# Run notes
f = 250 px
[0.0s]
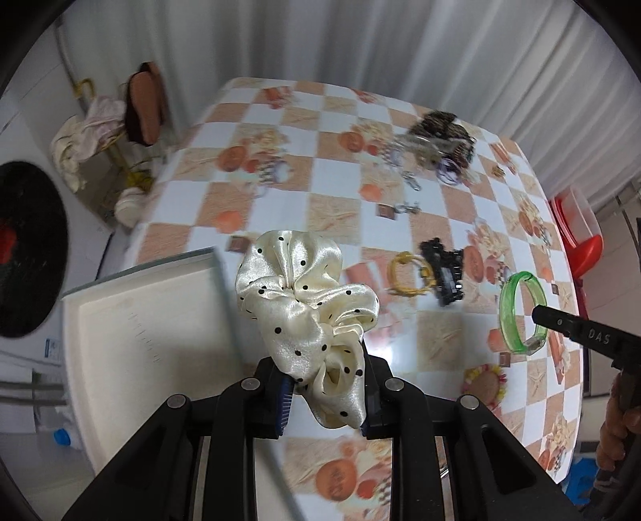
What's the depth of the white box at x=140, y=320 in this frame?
Approximately 7.8 inches.
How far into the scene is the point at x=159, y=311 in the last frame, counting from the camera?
Approximately 8.1 inches.
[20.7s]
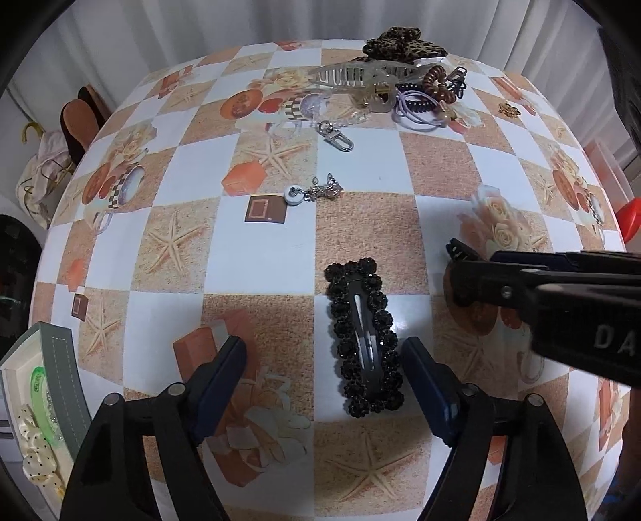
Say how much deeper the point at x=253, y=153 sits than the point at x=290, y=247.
Approximately 0.9 inches.
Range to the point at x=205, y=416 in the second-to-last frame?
Approximately 2.5 inches.
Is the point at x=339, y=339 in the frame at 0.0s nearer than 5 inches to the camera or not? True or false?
True.
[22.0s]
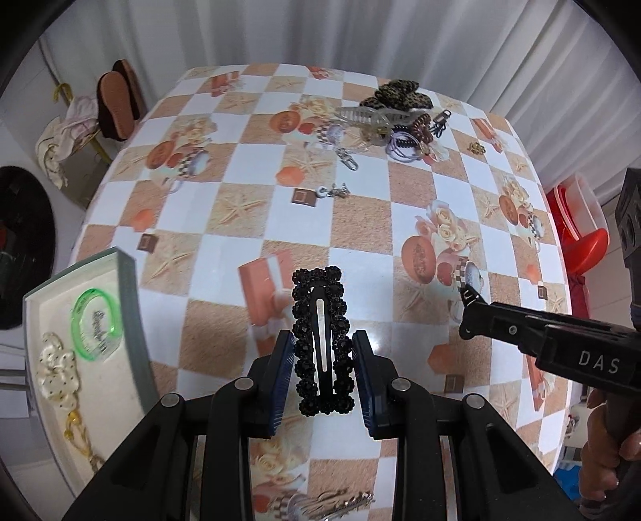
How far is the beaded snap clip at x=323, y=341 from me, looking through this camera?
Approximately 4.8 inches.
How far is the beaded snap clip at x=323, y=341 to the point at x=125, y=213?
Approximately 11.0 inches.
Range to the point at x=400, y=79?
Approximately 19.1 inches.
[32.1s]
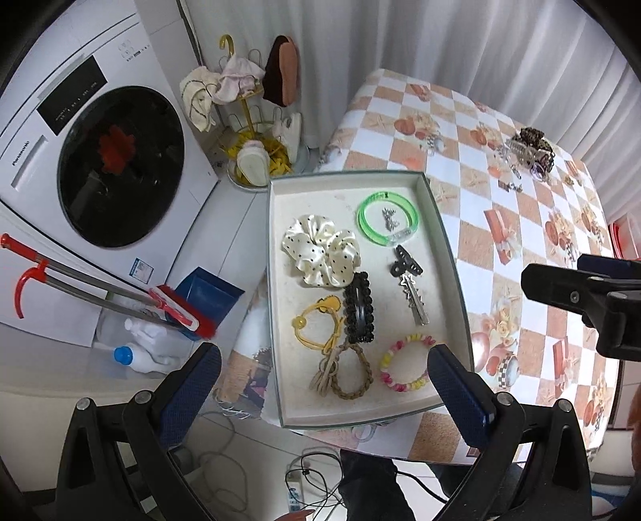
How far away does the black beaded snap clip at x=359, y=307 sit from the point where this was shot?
Approximately 10.5 inches.
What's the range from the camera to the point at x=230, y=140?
Approximately 45.3 inches.
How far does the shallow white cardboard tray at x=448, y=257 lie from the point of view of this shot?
Approximately 10.6 inches.
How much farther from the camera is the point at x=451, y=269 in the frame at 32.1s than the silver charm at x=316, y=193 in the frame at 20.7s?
4.6 inches.
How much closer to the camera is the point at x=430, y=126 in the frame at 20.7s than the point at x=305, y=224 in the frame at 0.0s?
3.8 inches.
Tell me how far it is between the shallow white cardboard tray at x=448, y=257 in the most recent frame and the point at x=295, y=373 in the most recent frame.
Approximately 8.7 inches.
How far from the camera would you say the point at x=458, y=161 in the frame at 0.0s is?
Approximately 13.4 inches.
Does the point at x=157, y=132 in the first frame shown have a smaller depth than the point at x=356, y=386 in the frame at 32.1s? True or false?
False.
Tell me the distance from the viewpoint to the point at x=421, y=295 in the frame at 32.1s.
Approximately 11.1 inches.
